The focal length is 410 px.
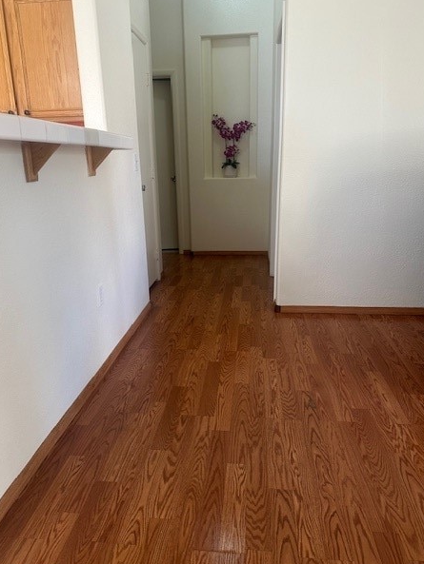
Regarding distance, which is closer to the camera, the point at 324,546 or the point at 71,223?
the point at 324,546

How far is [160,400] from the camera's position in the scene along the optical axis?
2042 millimetres

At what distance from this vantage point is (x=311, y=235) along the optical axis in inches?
118

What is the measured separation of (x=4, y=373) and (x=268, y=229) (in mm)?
3844

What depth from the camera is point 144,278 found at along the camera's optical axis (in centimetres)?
322

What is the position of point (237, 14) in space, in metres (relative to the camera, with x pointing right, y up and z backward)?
(0.27, 2.81, -4.38)

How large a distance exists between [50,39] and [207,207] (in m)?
2.61

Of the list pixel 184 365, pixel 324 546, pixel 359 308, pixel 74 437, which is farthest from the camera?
pixel 359 308

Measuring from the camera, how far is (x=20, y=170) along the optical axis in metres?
1.50

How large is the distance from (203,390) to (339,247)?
152 centimetres

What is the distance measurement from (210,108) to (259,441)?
4.04 m

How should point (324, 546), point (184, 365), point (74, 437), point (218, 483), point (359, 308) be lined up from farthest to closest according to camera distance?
point (359, 308) → point (184, 365) → point (74, 437) → point (218, 483) → point (324, 546)

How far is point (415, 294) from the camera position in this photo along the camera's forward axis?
3024 mm

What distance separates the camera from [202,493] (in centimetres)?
147

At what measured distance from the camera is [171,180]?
5.14m

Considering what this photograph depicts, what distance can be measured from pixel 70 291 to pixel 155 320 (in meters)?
1.22

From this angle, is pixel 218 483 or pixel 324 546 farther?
pixel 218 483

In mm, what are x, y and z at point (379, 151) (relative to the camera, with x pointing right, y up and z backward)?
(1119, 871, -2781)

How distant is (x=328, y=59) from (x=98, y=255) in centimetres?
191

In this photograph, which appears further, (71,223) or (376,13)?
(376,13)

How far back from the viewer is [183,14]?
174 inches

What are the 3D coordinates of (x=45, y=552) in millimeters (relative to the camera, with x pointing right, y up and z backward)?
(-509, -826, -1259)

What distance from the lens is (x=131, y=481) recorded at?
5.03 ft
